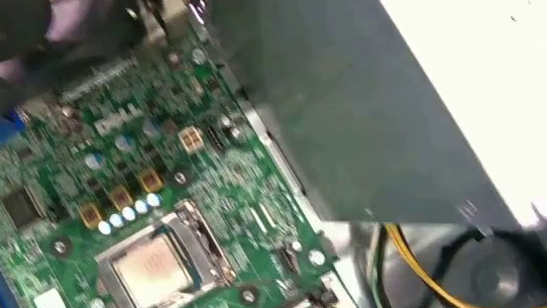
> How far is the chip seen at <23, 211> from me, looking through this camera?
about 218 mm
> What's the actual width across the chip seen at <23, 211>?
about 15 mm
